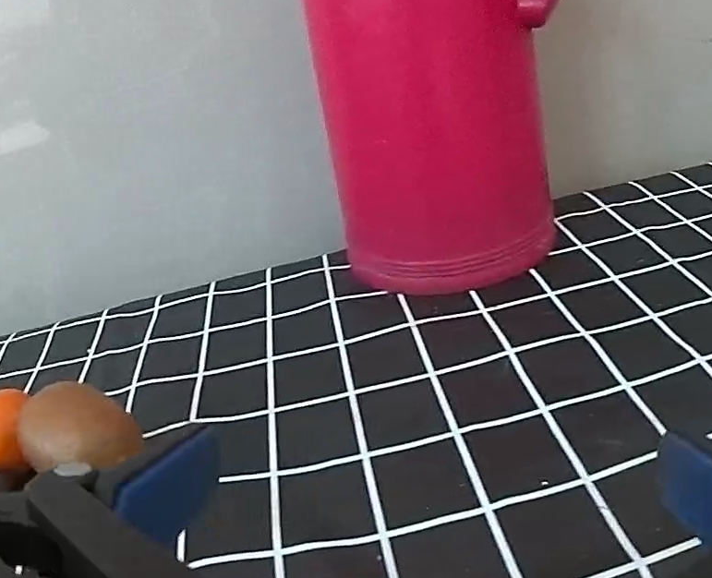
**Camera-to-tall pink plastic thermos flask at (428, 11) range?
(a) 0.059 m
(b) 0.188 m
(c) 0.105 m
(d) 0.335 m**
d

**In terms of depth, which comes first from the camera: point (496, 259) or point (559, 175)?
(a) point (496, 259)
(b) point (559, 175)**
a

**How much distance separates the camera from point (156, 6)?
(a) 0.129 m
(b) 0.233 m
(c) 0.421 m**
c

